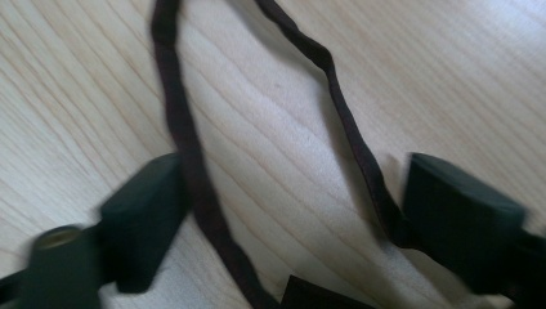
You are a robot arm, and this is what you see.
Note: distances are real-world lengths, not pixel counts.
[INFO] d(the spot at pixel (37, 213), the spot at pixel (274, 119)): 9.2 centimetres
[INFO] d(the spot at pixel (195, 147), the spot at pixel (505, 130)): 11.6 centimetres
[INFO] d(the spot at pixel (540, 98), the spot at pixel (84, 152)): 17.2 centimetres
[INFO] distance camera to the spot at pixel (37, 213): 10.0 centimetres
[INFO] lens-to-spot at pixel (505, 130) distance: 10.4 centimetres
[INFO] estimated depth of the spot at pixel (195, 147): 10.2 centimetres
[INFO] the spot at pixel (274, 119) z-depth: 10.4 centimetres
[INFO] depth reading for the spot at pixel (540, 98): 10.5 centimetres
